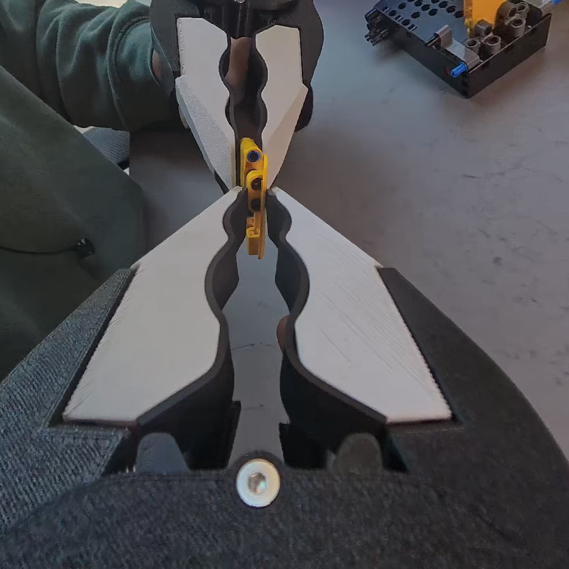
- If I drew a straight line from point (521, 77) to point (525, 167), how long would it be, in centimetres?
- I'd say 6.7 centimetres.
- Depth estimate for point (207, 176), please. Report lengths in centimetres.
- Close to 32.2 centimetres.
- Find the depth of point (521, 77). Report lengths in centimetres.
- Estimated at 24.4 centimetres.
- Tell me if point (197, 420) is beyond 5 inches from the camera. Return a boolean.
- false
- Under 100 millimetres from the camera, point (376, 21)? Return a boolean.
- false
